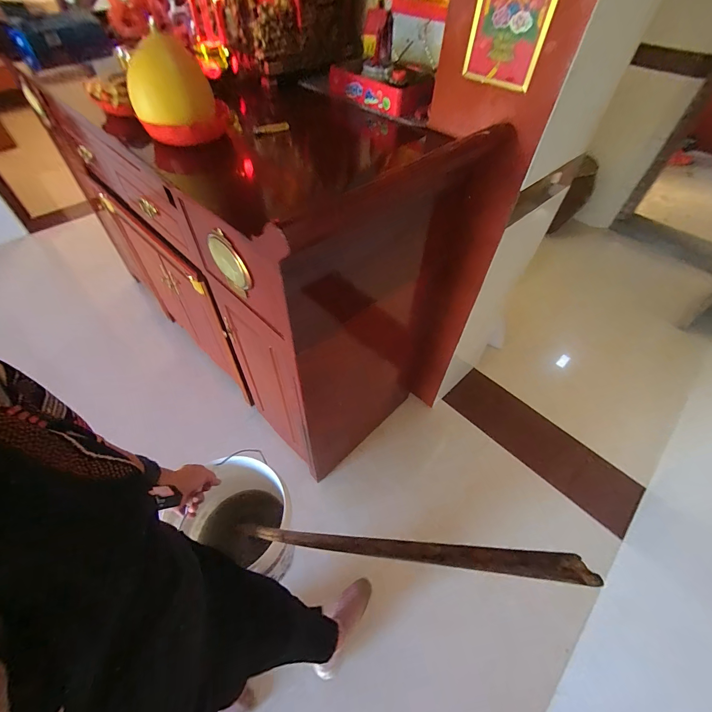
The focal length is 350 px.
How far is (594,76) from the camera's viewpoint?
778mm

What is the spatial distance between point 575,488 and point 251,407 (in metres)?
1.421

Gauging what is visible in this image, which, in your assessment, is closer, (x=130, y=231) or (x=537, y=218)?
(x=537, y=218)

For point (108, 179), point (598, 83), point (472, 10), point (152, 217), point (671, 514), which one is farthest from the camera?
point (671, 514)

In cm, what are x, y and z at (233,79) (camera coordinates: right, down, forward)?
(-37.5, -84.4, 105.6)

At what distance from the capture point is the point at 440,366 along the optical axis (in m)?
1.418

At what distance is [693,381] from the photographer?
5.853ft

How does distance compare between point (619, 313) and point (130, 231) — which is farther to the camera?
point (619, 313)

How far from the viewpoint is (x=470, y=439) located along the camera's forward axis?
151.4 centimetres

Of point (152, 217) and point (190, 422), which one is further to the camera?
point (190, 422)

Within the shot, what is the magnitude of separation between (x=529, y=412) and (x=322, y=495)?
1.057m

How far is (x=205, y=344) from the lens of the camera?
66.46 inches

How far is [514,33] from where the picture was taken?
0.660 meters

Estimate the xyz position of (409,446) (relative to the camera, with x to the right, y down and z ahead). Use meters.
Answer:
(0.236, 0.394, 1.516)

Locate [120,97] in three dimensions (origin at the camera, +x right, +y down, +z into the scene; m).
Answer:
(-0.551, -0.606, 0.812)

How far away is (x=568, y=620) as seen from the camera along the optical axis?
1125 mm

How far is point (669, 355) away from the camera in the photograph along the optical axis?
196.9 centimetres

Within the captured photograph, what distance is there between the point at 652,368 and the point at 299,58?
2270mm

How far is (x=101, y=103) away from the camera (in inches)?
32.29

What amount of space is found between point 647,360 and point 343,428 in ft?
6.194

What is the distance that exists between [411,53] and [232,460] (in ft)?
4.322

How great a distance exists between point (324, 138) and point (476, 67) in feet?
2.036

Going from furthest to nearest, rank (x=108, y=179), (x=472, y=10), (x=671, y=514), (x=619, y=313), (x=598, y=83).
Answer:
1. (x=619, y=313)
2. (x=671, y=514)
3. (x=108, y=179)
4. (x=598, y=83)
5. (x=472, y=10)
